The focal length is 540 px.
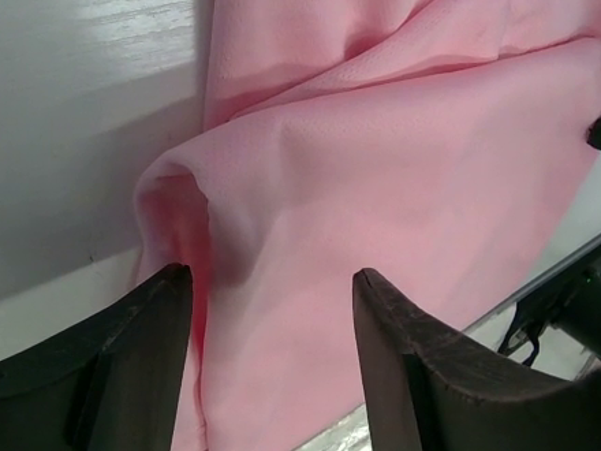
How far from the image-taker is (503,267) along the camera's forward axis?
0.319m

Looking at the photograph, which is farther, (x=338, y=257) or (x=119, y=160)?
(x=338, y=257)

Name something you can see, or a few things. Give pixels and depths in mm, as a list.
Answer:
- pink cloth (305, 220): 161 mm

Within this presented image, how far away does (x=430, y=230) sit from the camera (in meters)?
0.220

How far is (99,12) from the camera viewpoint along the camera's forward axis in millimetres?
113

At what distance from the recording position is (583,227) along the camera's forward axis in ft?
1.487

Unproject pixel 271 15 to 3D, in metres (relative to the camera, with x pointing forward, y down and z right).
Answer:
(0.133, -0.053, -0.007)

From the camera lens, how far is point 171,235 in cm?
14.4

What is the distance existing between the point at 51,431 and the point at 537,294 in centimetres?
46.5

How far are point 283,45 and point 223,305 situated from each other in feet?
0.246

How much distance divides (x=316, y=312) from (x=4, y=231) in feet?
0.354

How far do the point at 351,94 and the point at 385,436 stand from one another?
0.306ft

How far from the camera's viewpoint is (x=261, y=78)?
0.473ft

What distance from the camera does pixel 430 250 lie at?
0.231 meters

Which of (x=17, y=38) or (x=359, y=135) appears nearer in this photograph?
(x=17, y=38)

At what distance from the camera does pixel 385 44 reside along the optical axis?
15.4 cm

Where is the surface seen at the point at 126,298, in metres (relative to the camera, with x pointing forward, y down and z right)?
(0.113, 0.015, -0.037)
